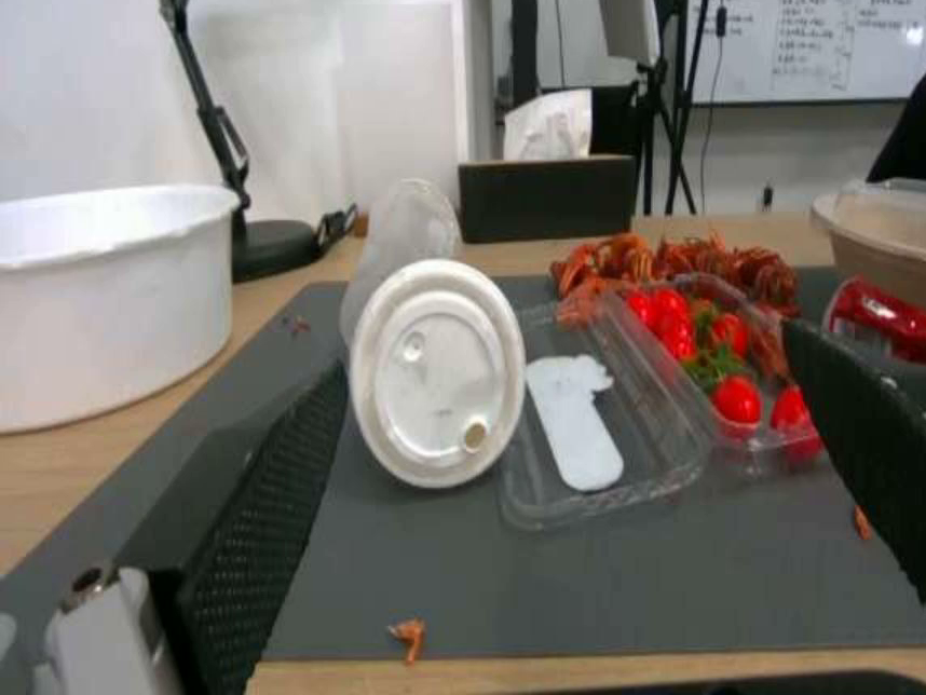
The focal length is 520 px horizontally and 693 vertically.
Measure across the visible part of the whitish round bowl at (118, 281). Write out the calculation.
True size ~ 17.7 cm
Opposite edges: (118, 189), (118, 405)
Size in pixels = 405 - 189 = 216 px
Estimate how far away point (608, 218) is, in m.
0.70
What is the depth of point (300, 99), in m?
0.72
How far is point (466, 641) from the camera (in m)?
0.21
